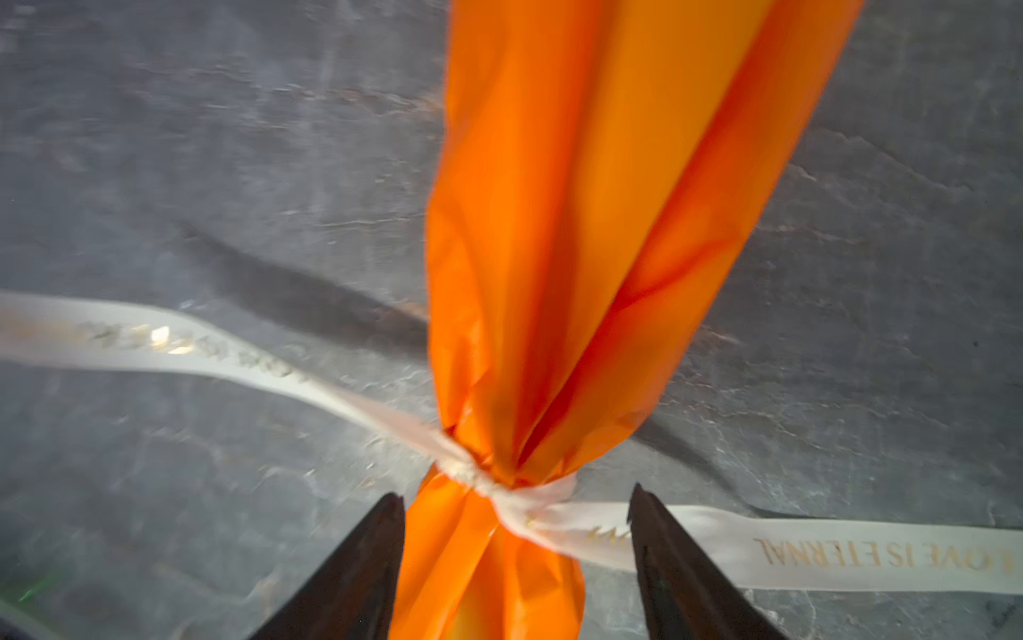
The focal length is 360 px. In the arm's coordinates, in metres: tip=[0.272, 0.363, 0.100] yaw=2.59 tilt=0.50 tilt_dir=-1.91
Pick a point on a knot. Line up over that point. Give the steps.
Knot: pixel (493, 489)
Spot straight below the gripper: (522, 468)
Error right in the image ≈ -0.011 m
Error up in the image ≈ -0.008 m
Image right, in the arm's axes = (cos(yaw), sin(yaw)) = (cos(2.59), sin(2.59)) = (-0.852, 0.524)
Image up, in the arm's axes = (-sin(yaw), cos(yaw)) = (-0.524, -0.852)
Move = error right × image right + error up × image up = -0.011 × (-0.852, 0.524) + (-0.008) × (-0.524, -0.852) = (0.014, 0.001) m
Target = tip + move = (0.272, 0.363) + (0.014, 0.001) = (0.286, 0.364) m
Length of the move = √(0.014² + 0.001²) = 0.014 m
Lined up to begin with (within 0.02 m)? 0.014 < 0.02, so yes
